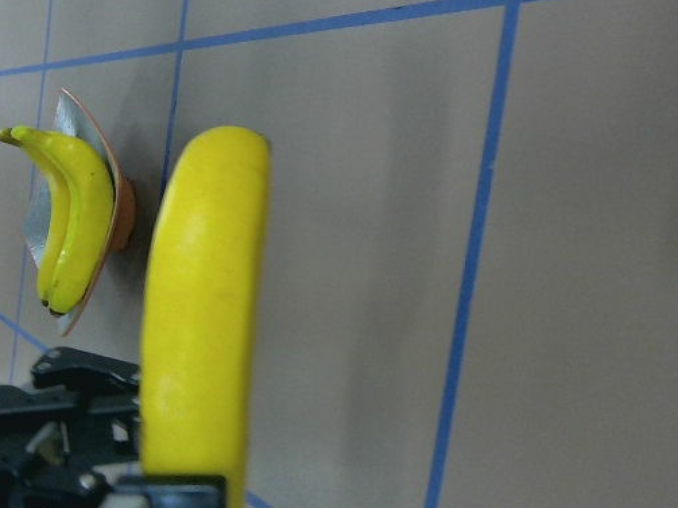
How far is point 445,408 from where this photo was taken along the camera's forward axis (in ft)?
1.290

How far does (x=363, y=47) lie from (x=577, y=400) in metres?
0.283

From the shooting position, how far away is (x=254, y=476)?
52.5cm

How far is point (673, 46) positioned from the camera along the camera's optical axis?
0.986ft

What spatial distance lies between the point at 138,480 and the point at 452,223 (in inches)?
9.18

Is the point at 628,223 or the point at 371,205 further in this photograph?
the point at 371,205

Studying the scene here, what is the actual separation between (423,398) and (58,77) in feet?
2.312

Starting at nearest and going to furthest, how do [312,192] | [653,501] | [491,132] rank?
[653,501], [491,132], [312,192]

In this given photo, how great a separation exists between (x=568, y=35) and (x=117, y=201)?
16.64 inches

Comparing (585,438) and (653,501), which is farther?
(585,438)

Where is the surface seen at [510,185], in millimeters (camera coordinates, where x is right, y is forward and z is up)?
(102, 364, 41)

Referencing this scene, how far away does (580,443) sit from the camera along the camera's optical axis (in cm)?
33.2

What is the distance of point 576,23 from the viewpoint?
0.337 metres

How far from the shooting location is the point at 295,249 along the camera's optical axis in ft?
1.640

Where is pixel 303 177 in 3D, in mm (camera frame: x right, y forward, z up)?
(-28, 497, 62)

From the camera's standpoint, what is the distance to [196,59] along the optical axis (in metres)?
0.610

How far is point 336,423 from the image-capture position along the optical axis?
46.2 centimetres

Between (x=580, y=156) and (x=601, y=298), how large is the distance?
7.8 cm

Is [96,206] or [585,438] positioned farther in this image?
[96,206]

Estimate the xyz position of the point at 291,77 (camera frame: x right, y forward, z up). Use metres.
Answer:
(-0.039, 0.509, 0.145)

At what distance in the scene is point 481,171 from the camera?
0.377 meters

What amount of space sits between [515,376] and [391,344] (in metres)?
0.095

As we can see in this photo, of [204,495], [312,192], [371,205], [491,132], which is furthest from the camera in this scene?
[312,192]
